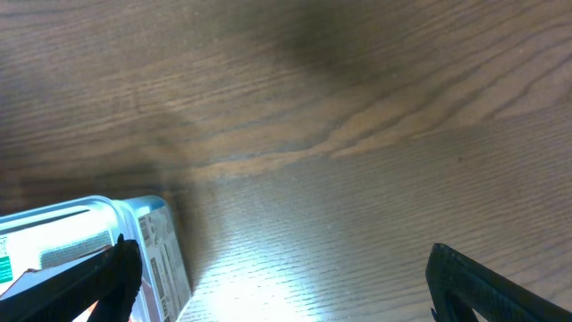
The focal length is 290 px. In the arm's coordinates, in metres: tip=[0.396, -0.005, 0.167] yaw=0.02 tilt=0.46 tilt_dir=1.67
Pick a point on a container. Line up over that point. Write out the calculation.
Container: pixel (58, 232)
Where the gripper would land: (292, 203)
Offset right in the picture: about -0.175 m
Offset up in the picture: about -0.015 m
Picture right, in the arm's axes = (cos(yaw), sin(yaw)) = (cos(0.02), sin(0.02)) = (1.000, 0.020)
Picture up, in the arm's axes = (-sin(yaw), cos(yaw)) = (-0.020, 1.000)
Move = offset right * picture right + offset up * picture up = -0.175 * (1.000, 0.020) + (-0.015) * (-0.020, 1.000) = (-0.175, -0.018) m
Target = tip + move = (0.396, -0.005) + (-0.175, -0.018) = (0.221, -0.023) m
Distance to move = sqrt((-0.175)^2 + (-0.018)^2) = 0.176 m
Already lined up (within 0.02 m)? 0.176 >= 0.02, so no
